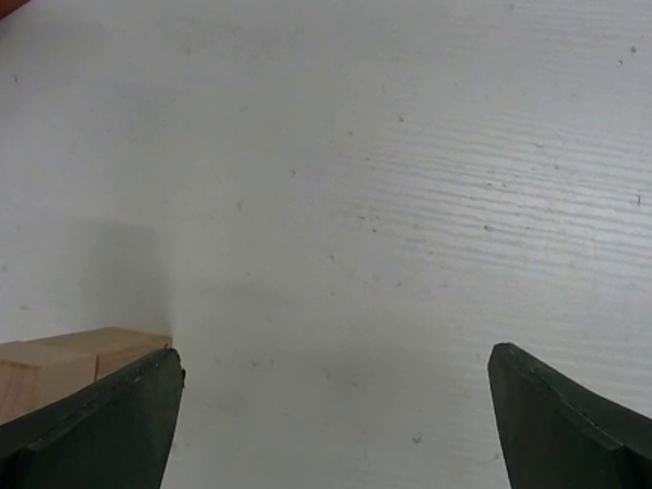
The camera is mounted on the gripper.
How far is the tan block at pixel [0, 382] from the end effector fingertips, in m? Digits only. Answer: 0.099
